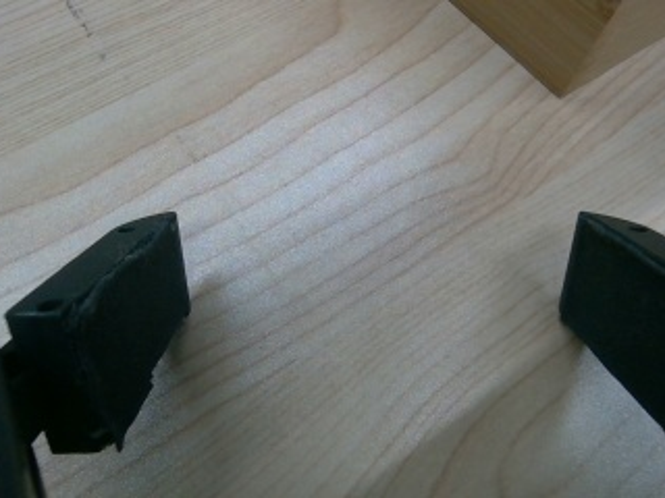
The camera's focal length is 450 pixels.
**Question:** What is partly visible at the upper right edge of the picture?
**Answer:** A brown, wood-like object with a corner

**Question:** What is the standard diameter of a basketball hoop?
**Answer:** A standard basketball hoop has an inner diameter of 18 inches, or approximately 45.7 centimetres.

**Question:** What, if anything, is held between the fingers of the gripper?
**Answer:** Nothing

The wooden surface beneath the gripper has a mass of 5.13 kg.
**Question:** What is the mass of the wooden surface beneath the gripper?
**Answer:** The mass of the wooden surface is 5.13 kg.

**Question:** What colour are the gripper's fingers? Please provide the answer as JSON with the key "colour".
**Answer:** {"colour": "black"}

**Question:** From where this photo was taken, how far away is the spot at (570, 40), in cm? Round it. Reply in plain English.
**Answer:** Depth: 11 cm.

